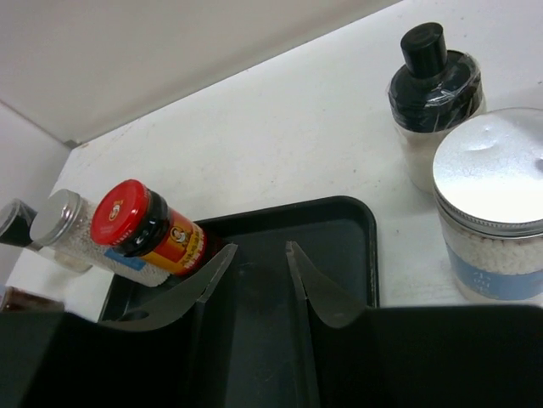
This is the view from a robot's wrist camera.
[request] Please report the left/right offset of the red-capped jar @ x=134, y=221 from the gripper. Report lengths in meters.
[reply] The lateral offset of the red-capped jar @ x=134, y=221 from the gripper fingertips is 0.112 meters to the left.
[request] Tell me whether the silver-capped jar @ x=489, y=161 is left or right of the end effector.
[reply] Relative to the gripper, the silver-capped jar @ x=489, y=161 is on the right.
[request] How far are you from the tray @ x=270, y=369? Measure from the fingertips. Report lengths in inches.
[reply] The gap between the jaw tips and the tray @ x=270, y=369 is about 7.6 inches.
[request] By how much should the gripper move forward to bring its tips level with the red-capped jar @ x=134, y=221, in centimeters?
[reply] The fingertips would draw even with the red-capped jar @ x=134, y=221 after a forward move of 9.1 centimeters.
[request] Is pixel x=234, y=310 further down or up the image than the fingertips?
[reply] Pixel x=234, y=310 is further down in the image.
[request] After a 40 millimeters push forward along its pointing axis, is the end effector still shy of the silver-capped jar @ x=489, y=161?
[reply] no
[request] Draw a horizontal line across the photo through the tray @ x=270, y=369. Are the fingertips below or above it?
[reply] In the photo, the fingertips are above the tray @ x=270, y=369.
